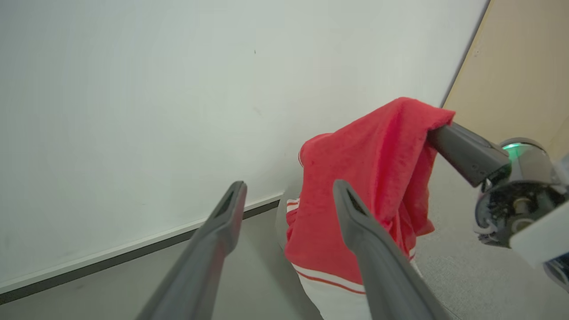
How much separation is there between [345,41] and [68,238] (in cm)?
100.3

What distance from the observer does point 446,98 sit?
4.795 ft

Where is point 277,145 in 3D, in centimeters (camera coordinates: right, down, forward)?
(-2.5, -8.7, 78.6)

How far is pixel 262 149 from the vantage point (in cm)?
75.7

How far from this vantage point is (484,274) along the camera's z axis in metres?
0.360

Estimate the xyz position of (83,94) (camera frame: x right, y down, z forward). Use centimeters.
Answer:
(-40.5, -15.1, 41.9)

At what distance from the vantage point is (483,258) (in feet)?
1.253

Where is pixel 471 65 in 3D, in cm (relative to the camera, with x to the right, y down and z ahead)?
(104.0, -58.1, 115.2)

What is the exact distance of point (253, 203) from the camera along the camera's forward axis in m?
0.856

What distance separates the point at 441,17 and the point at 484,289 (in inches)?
47.17

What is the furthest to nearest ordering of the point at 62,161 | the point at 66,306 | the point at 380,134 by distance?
the point at 66,306
the point at 62,161
the point at 380,134

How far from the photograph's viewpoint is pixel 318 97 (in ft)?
2.588

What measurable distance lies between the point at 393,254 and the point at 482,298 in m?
0.429

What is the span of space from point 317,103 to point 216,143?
1.299 feet

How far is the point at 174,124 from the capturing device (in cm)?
54.9

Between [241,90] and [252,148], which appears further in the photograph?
[252,148]

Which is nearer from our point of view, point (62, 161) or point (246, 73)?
point (62, 161)

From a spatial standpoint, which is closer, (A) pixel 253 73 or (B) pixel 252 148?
(A) pixel 253 73

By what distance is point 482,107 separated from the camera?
1141mm

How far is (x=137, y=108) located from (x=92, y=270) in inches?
19.55

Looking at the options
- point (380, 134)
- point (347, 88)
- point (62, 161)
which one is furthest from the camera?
point (347, 88)

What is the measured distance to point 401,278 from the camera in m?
0.060

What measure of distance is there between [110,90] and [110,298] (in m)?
0.538
